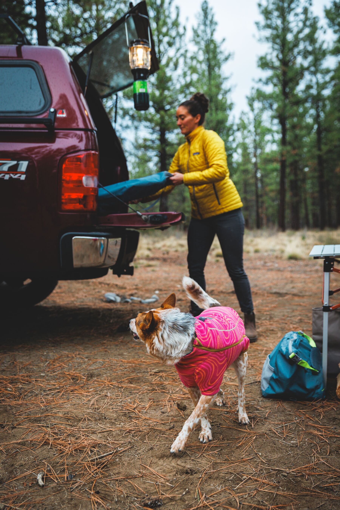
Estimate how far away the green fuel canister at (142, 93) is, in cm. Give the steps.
Endpoints: (139, 80), (142, 110)
Physical span ≈ 32.5 cm
Span in pixels = √((142 - 139)² + (110 - 80)²) = 30 px
Focal length ≈ 330 px
Distance from the camera = focal length × physical span / span in pixels = 330 × 32.5 / 30 = 357.5 cm
